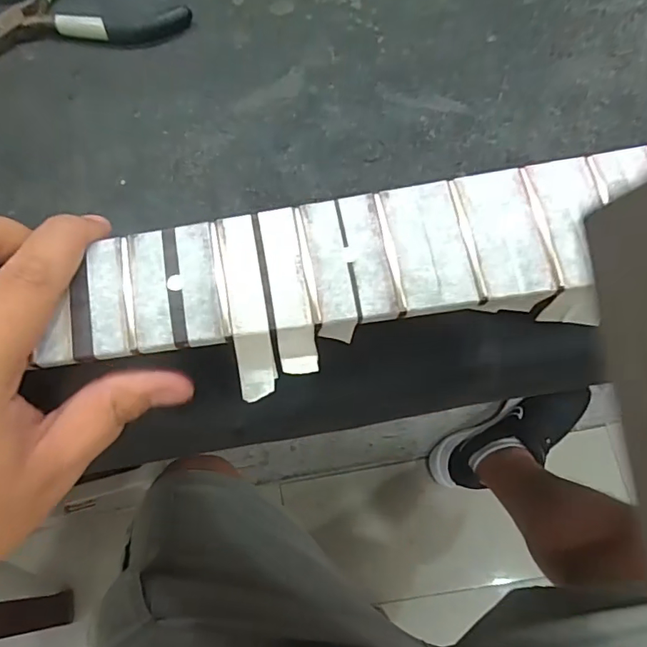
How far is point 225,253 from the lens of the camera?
0.599ft

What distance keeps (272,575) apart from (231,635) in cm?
7.2

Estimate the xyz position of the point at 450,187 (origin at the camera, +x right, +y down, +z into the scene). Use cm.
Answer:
(4.4, -4.6, 19.8)

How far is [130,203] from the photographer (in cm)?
22.4

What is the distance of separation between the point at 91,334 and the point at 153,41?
0.162 metres

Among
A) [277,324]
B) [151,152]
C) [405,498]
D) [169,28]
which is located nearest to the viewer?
[277,324]

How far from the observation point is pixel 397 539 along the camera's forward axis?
0.889m

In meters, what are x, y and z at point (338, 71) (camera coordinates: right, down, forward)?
(0.004, -0.111, 0.255)

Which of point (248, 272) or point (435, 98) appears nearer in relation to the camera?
point (248, 272)

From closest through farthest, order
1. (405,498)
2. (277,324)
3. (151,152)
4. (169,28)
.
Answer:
1. (277,324)
2. (151,152)
3. (169,28)
4. (405,498)

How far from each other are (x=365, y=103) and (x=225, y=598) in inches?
14.57

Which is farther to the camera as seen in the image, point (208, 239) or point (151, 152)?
point (151, 152)

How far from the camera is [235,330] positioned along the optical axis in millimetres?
172

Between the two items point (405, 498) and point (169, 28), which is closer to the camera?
point (169, 28)

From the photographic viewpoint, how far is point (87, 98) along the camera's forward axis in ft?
0.804

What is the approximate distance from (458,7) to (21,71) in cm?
20.7

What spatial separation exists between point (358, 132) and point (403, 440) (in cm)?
74.2

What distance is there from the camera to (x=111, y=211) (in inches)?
8.72

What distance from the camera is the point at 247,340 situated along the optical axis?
0.175 meters

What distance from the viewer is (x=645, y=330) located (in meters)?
0.134

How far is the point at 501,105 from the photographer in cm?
25.1

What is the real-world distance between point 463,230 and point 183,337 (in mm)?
104

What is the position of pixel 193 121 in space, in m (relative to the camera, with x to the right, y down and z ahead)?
(-0.060, -0.089, 0.241)
